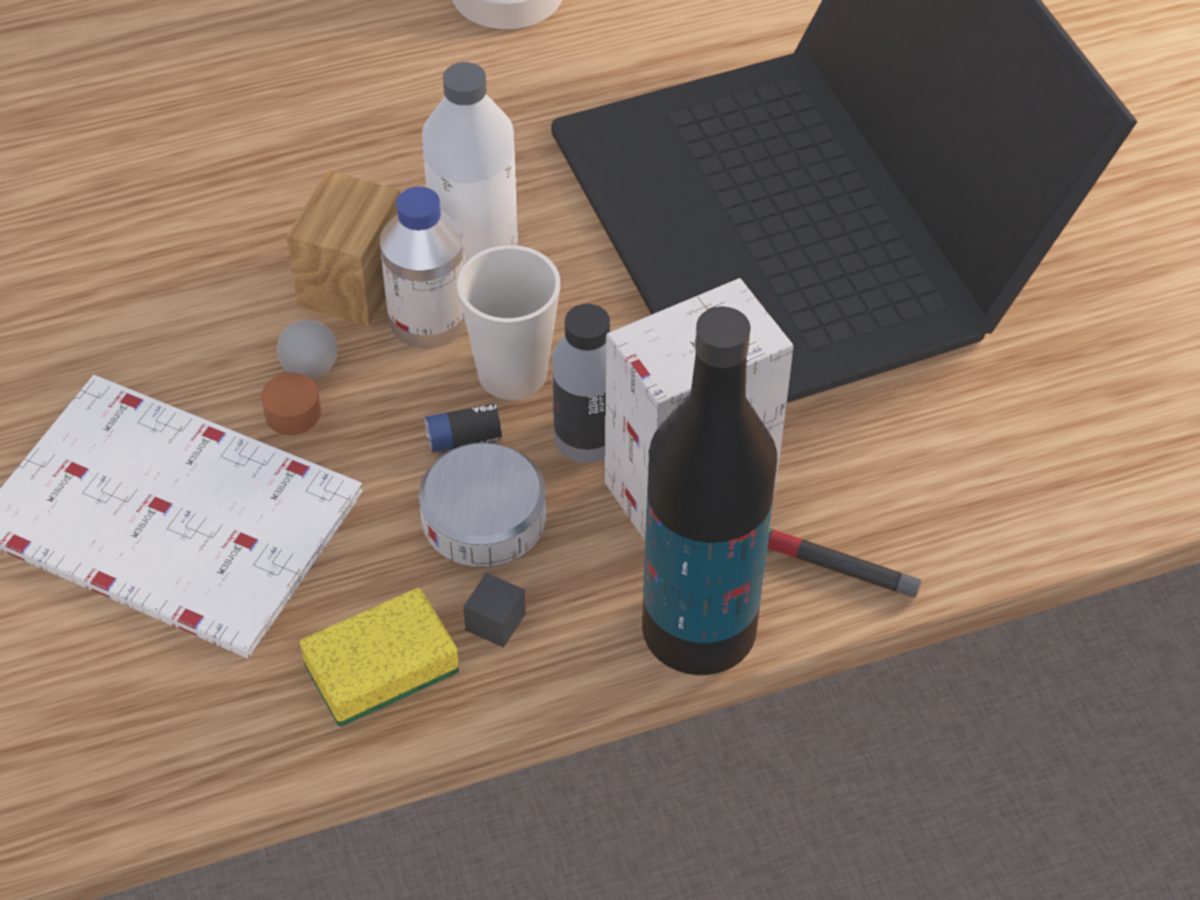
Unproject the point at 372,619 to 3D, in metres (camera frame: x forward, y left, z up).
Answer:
(1.347, 0.146, -0.109)

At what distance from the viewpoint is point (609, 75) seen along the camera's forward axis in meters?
1.701

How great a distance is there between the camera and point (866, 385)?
1.505 m

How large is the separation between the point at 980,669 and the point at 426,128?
104.2 cm

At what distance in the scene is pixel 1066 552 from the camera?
141.7 centimetres

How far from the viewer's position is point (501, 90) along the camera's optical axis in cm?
169.0

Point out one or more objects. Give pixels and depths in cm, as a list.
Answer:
- bottle (472, 160): 146.5 cm
- can (483, 504): 139.5 cm

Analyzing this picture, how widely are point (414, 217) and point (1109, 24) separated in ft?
2.166

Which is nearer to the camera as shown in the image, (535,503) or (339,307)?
(535,503)

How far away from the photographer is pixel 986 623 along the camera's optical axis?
1408 millimetres

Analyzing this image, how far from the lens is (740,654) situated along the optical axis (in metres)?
1.354

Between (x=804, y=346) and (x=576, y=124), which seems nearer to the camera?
(x=804, y=346)

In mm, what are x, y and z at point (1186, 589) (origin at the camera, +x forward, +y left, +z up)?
(2312, -648, -154)

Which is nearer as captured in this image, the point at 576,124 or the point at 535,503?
the point at 535,503

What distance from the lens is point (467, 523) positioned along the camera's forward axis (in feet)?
4.546

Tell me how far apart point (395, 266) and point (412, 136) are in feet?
0.752

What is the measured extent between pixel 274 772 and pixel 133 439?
0.284 metres

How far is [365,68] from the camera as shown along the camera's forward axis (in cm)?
170.5
